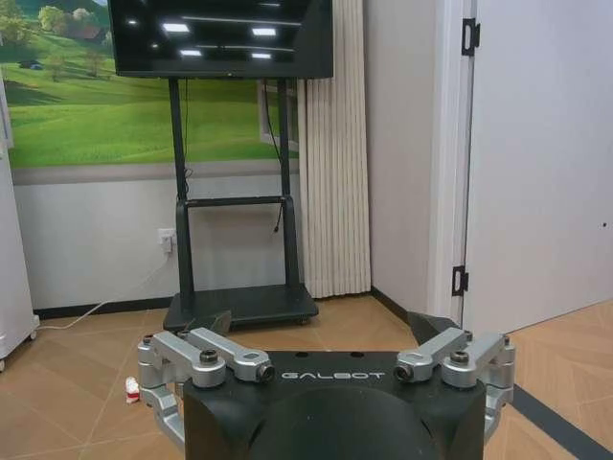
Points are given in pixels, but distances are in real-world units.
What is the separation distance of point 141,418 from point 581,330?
1.790m

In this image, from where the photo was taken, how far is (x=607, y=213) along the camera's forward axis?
1.948 meters

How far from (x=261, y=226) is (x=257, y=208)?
10.5 centimetres

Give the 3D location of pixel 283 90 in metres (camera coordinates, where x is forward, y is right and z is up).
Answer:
(1.871, -0.092, 0.710)

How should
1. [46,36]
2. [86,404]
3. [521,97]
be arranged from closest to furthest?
[86,404] → [521,97] → [46,36]

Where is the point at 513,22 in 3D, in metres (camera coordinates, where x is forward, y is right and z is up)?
(1.430, 0.816, 0.809)

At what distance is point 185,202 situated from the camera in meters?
1.780

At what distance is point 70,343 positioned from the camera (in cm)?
169.0

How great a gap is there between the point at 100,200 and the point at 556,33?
2209 millimetres

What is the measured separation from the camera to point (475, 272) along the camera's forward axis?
152.7cm

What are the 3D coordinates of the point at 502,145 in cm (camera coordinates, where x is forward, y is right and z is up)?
(150.9, 81.3, 35.3)

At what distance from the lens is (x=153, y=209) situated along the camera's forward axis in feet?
6.357

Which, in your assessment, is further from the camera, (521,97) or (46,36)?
(46,36)

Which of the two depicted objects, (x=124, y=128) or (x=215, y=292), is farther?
(x=215, y=292)

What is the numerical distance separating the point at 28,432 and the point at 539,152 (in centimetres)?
215.9

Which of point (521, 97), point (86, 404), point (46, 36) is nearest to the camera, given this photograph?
point (86, 404)

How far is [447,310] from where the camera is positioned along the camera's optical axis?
1.509 m

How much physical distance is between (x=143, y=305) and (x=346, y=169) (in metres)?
1.314

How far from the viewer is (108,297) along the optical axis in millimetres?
1959

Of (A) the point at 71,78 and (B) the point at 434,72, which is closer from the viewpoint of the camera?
(B) the point at 434,72

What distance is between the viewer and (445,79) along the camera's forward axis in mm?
1368

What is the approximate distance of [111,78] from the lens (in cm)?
178.5

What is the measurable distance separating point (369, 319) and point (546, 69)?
1348 millimetres
